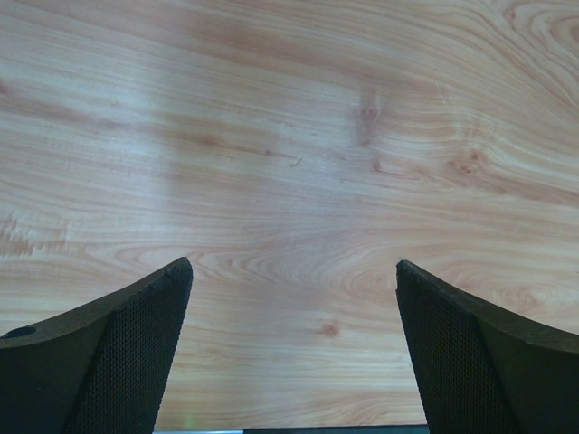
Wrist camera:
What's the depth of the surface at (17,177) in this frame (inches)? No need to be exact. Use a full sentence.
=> From the viewpoint of this photo, the surface at (17,177) is 8 inches away.
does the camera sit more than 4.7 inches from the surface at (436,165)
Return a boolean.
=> True
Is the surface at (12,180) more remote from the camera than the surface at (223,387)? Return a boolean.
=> False
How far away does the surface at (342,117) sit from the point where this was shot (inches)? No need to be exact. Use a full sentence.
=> The camera's distance to the surface at (342,117) comes out to 9 inches.
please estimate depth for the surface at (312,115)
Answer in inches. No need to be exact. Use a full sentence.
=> Relative to the camera, the surface at (312,115) sits at a depth of 9 inches.
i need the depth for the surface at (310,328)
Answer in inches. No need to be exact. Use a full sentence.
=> Seen from the camera, the surface at (310,328) lies at a depth of 11 inches.
